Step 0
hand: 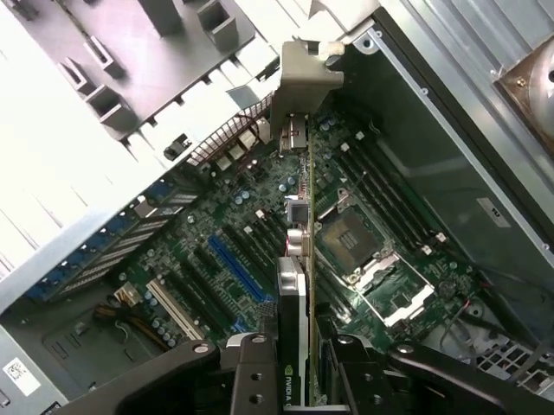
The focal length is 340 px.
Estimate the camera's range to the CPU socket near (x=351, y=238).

~38.0 centimetres

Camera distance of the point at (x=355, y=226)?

~38.0 centimetres

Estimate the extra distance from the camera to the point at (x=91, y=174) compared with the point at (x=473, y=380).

~31.0 centimetres

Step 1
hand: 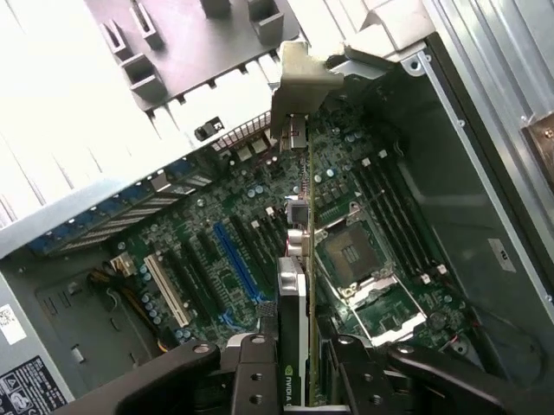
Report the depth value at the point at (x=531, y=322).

~27.3 centimetres

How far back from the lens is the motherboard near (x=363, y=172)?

~37.8 centimetres

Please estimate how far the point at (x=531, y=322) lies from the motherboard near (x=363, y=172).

~20.1 centimetres

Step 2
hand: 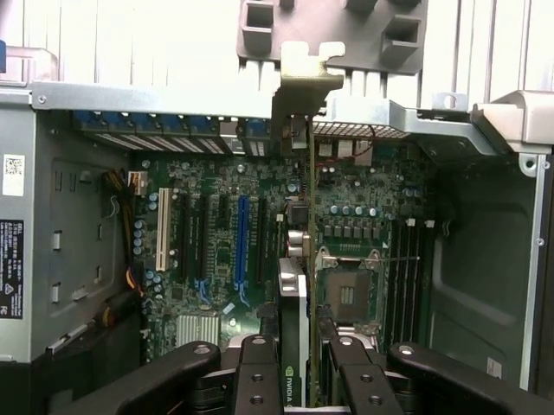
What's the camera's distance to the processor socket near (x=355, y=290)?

~36.6 centimetres

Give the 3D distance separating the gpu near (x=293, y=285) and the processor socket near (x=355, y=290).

~25.0 centimetres

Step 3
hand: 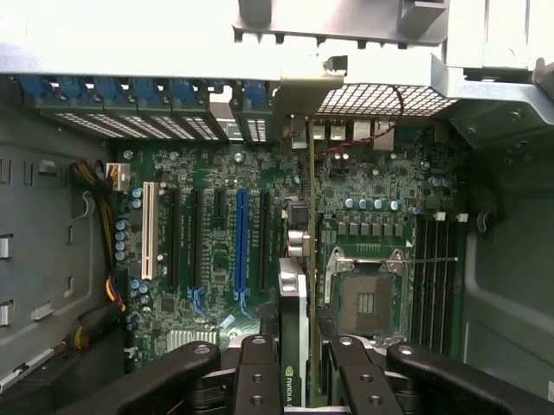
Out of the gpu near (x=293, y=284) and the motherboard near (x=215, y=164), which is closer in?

The gpu

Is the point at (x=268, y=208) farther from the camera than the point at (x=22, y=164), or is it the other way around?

The point at (x=268, y=208)

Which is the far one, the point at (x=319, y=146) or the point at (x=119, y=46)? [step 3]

The point at (x=319, y=146)

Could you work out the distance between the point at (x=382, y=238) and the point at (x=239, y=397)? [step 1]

~33.1 centimetres

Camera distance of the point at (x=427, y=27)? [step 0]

~40.0 centimetres

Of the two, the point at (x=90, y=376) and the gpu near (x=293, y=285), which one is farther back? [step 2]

The point at (x=90, y=376)

